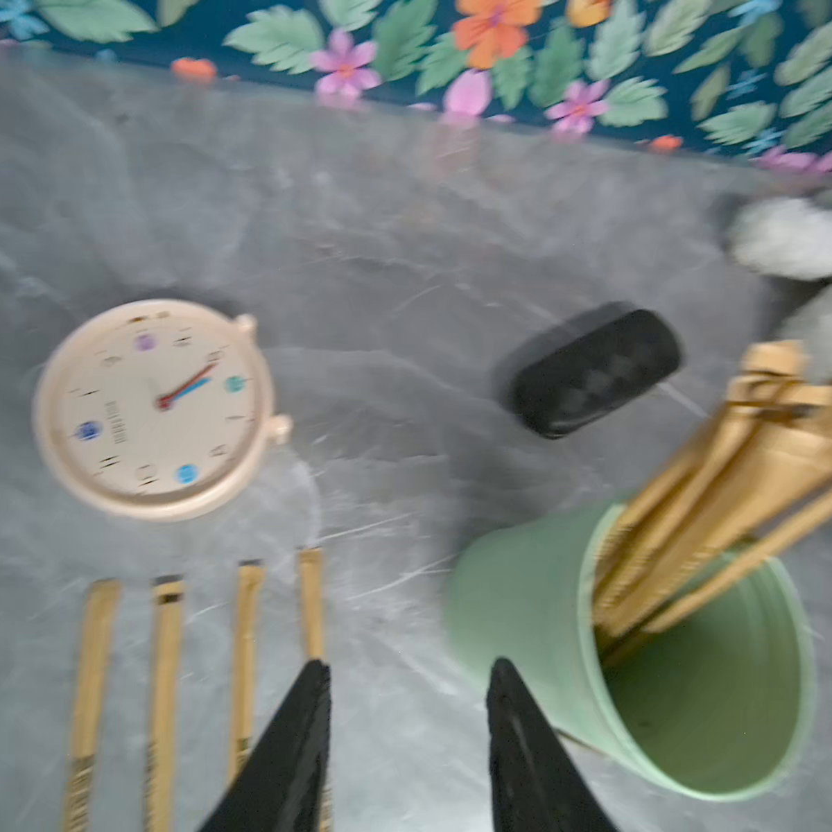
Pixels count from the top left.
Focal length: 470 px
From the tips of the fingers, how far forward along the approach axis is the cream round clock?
Roughly 18.1 centimetres
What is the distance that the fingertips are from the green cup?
Roughly 18.8 centimetres
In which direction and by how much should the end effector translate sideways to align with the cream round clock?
Left 15.1 centimetres
